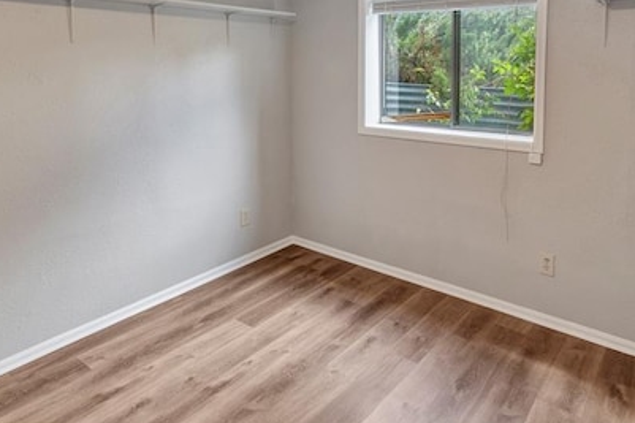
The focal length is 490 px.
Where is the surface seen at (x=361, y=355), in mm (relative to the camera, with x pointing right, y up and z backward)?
(246, -758, -2688)

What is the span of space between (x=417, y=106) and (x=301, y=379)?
200 centimetres

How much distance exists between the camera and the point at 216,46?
11.0 ft

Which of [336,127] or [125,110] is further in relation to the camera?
[336,127]

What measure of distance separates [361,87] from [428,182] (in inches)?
33.4

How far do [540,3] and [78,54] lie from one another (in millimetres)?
2530

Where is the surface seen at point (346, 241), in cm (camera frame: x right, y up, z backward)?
(24, -23, -389)

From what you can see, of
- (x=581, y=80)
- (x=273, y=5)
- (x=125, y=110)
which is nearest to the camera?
(x=581, y=80)

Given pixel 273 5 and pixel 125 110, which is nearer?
pixel 125 110

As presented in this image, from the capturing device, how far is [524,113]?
2.86m

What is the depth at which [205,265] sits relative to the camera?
3.61 metres

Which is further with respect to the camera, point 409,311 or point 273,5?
point 273,5

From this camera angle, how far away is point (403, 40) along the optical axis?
3450 mm

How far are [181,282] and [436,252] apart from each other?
5.70ft

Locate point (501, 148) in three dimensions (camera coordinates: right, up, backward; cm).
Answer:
(111, 38, -286)

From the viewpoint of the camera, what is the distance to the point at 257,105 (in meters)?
3.73

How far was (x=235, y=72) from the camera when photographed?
11.5 feet

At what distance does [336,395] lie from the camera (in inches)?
93.9

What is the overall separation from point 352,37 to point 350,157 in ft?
2.89

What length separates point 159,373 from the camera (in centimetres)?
261

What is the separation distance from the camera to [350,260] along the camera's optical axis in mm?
3870

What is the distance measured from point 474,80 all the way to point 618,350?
5.89 feet

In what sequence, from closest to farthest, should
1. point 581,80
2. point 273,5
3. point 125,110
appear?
point 581,80, point 125,110, point 273,5
